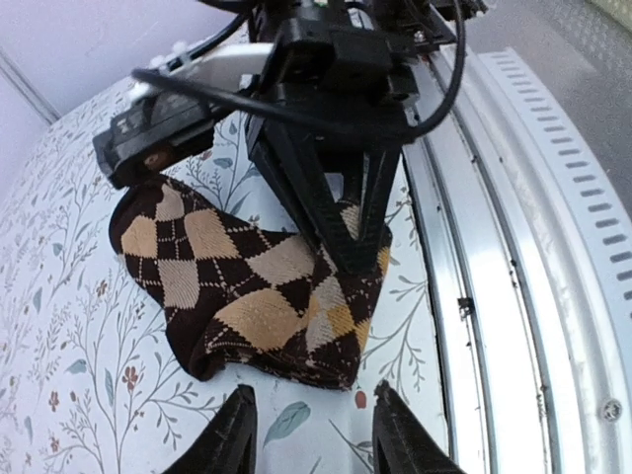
(1) Do you have the socks in sight? True or false?
Solution: True.
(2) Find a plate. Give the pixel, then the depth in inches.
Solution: I can't find the plate in this picture.
